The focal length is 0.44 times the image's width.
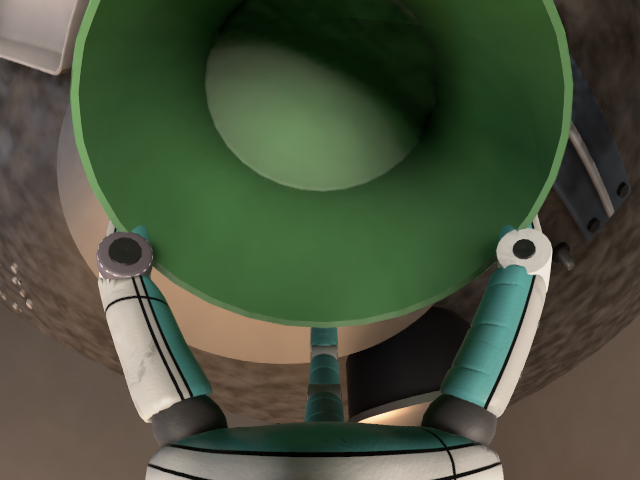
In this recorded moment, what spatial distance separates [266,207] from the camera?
121 mm

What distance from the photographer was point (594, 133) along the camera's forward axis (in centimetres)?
15.0

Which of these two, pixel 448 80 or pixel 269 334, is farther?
pixel 269 334

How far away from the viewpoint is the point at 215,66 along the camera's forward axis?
4.16 inches

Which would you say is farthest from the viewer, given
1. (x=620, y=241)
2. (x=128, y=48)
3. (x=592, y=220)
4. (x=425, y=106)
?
(x=620, y=241)

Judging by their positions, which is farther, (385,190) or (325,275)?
(385,190)

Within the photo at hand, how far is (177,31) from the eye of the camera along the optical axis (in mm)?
65

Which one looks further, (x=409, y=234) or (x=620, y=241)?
(x=620, y=241)

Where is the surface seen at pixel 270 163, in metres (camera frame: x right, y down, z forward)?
(-0.025, -0.038, 0.137)

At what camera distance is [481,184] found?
7.8 cm

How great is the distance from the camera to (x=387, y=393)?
0.739 ft

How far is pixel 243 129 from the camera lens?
125 mm

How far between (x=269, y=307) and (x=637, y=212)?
46.0cm

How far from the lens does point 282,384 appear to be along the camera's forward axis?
0.427 m

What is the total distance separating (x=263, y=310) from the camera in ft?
0.264

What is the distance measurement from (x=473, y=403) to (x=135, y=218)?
3.51 inches

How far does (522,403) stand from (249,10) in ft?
7.958

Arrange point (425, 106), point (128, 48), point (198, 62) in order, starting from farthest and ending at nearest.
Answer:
point (425, 106) > point (198, 62) > point (128, 48)

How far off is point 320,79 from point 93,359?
0.690 meters

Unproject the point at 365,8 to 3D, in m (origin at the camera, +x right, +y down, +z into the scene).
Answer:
(0.019, -0.098, 0.091)

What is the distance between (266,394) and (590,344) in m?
0.779

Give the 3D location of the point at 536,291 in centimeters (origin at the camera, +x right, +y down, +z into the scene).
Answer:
(4.8, 1.1, 4.9)

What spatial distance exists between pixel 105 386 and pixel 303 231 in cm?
159.9
